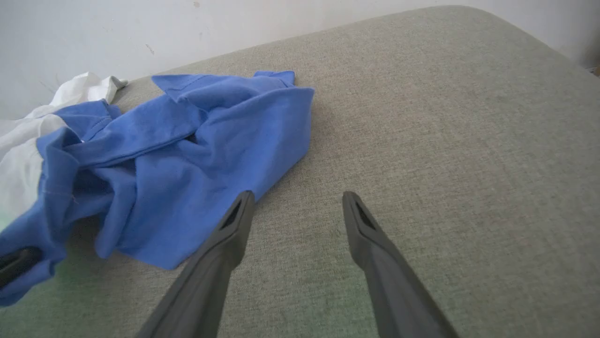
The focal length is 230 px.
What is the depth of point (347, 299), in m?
0.121
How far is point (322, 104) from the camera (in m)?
0.210
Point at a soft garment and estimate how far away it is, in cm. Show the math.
Location: (151, 168)
Opposite edges: (137, 107), (172, 268)
Apparent size = sqrt((172 - 137)^2 + (268 - 107)^2) = 165 px
Real size: about 11.3 cm
Distance = focal length * real size / apparent size = 230 * 11.3 / 165 = 15.8 cm
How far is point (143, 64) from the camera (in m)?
0.466
